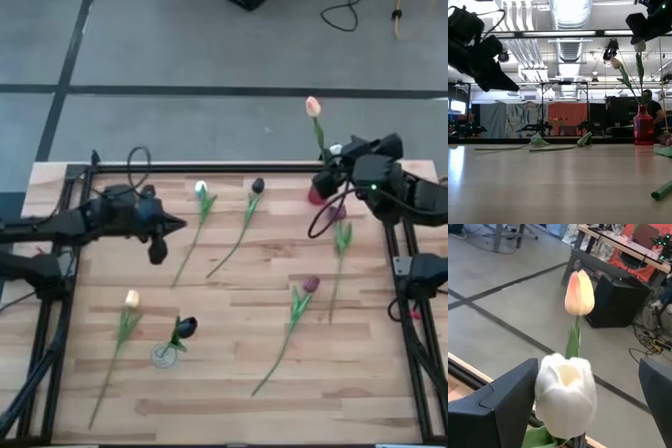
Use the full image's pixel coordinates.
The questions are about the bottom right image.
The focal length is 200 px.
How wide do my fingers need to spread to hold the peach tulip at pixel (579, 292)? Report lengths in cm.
approximately 2.9 centimetres

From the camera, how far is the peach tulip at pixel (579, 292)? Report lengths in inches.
approximately 8.4 inches

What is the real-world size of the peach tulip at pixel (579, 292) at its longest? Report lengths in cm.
approximately 4.8 centimetres

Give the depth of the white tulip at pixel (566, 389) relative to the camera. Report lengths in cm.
approximately 9.5 centimetres

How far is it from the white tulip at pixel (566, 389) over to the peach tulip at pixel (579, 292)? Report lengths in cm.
approximately 13.9 centimetres

